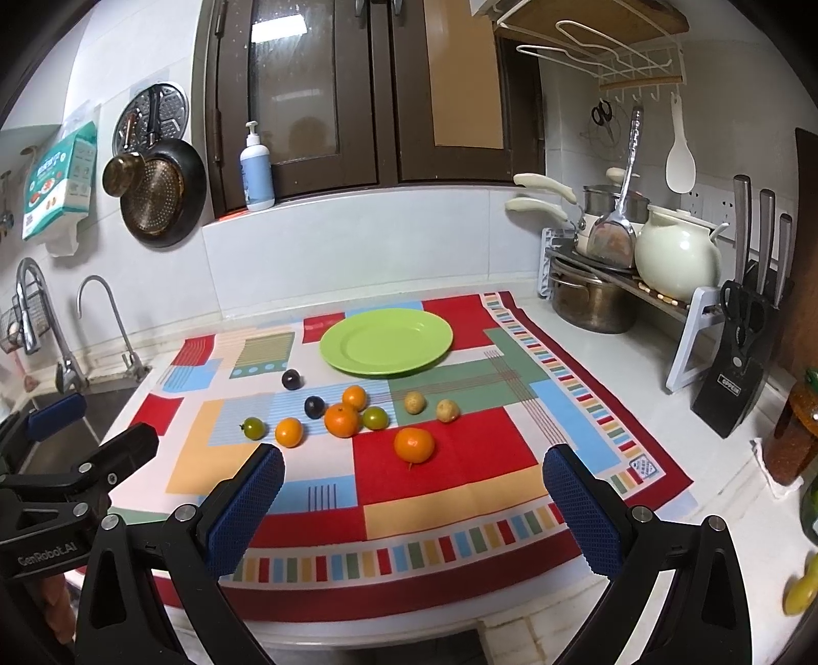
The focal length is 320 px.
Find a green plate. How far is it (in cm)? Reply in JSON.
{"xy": [379, 342], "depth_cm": 52.7}
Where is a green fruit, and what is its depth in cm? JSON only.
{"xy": [254, 428], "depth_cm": 33.5}
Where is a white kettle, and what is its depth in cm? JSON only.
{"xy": [677, 257], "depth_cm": 30.2}
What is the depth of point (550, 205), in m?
0.523
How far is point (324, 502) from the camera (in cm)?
27.0
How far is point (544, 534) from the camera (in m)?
0.224
